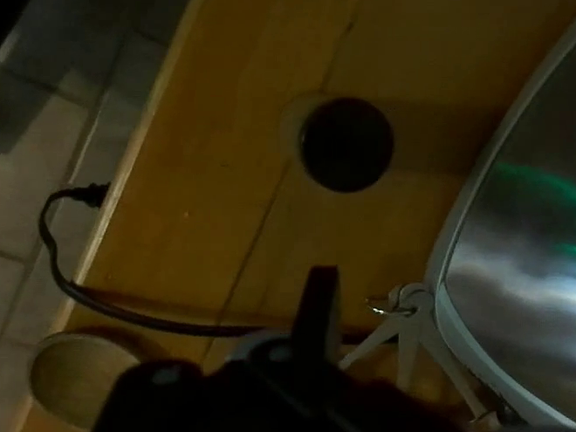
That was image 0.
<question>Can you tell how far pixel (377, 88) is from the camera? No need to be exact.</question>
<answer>Roughly 0.38m from the viewpoint.</answer>
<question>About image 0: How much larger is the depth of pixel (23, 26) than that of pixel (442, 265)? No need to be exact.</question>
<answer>About 0.82m further away.</answer>
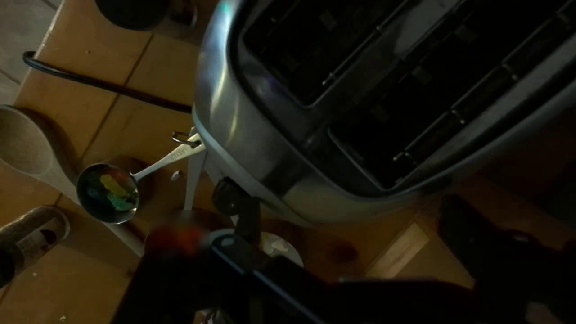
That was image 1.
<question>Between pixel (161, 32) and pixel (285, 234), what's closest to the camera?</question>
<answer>Pixel (161, 32), I think.</answer>
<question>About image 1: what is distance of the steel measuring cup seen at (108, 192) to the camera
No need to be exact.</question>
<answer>0.32m from the camera.</answer>
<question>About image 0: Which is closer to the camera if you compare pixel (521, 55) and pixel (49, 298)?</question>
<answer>It looks like pixel (521, 55) is nearer.</answer>
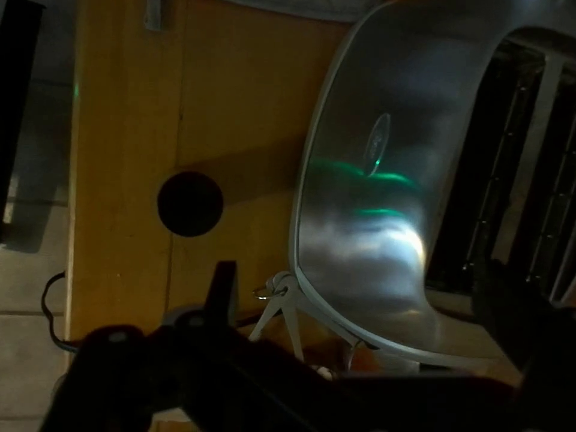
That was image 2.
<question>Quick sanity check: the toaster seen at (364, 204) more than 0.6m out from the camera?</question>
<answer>No</answer>
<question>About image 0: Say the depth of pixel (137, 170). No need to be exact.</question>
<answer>About 0.38m from the camera.</answer>
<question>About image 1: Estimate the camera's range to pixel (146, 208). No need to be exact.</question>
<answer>0.34m, roughly.</answer>
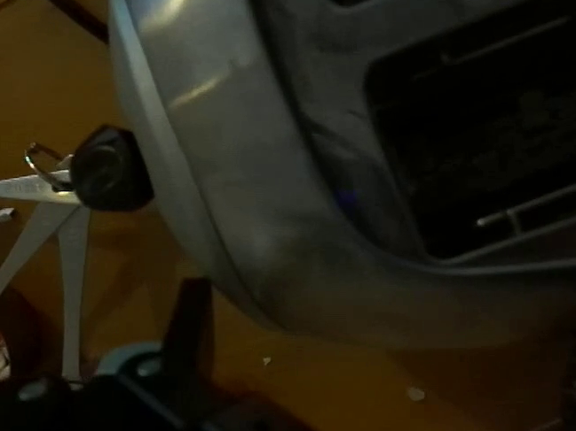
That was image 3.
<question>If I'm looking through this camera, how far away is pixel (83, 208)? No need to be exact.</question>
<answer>Approximately 0.29m.</answer>
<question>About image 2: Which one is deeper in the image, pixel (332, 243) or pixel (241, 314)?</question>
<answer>Pixel (241, 314) is deeper.</answer>
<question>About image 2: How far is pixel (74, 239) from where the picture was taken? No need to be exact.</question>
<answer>It's about 0.37m away.</answer>
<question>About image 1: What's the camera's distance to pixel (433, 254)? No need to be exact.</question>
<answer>Roughly 0.30m.</answer>
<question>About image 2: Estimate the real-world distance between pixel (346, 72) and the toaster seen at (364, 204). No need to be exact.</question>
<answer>Roughly 0.11m in a straight line.</answer>
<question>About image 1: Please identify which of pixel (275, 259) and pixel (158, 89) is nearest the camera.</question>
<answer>Pixel (275, 259) is closer.</answer>
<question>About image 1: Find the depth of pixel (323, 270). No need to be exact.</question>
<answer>About 0.35m from the camera.</answer>
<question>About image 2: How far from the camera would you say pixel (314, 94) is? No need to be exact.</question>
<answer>Somewhere near 0.39m.</answer>
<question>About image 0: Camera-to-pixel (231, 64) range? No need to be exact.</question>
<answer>0.37m.</answer>
